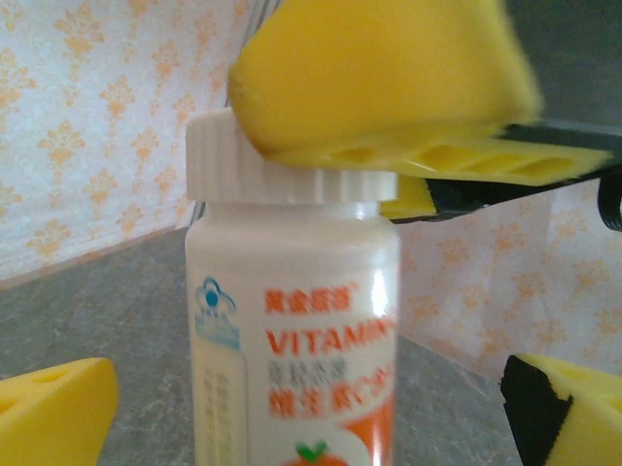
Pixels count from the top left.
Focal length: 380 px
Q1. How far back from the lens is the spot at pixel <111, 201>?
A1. roughly 55.4 centimetres

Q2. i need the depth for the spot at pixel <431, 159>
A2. roughly 6.4 centimetres

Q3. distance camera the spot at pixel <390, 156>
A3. roughly 6.0 centimetres

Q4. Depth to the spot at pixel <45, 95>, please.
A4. roughly 39.5 centimetres

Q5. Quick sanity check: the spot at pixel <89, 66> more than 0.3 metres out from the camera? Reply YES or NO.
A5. YES

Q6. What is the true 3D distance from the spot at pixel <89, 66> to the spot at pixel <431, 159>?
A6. roughly 48.4 centimetres

